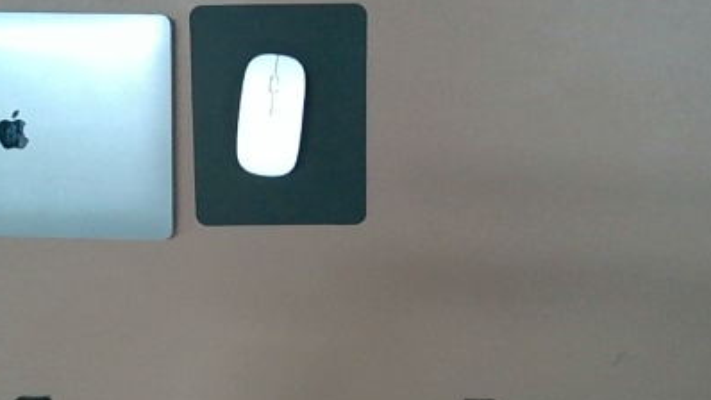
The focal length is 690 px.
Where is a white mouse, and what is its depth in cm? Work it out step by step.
Location: (272, 113)
Edge pixels: (266, 175), (275, 54)
Span in the image = sqrt((275 - 266)^2 + (175 - 54)^2) = 121 px
Actual span: about 11.2 cm
Depth = focal length * actual span / span in the image = 690 * 11.2 / 121 = 63.9 cm
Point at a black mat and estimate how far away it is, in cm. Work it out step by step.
Location: (331, 120)
Edge pixels: (278, 4), (281, 223)
Span in the image = sqrt((281 - 278)^2 + (223 - 4)^2) = 219 px
Actual span: about 20.7 cm
Depth = focal length * actual span / span in the image = 690 * 20.7 / 219 = 65.2 cm
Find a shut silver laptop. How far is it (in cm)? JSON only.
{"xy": [11, 120], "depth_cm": 64.8}
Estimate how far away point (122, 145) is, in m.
0.651
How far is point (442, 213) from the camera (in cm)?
67.0
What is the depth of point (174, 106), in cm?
65.2
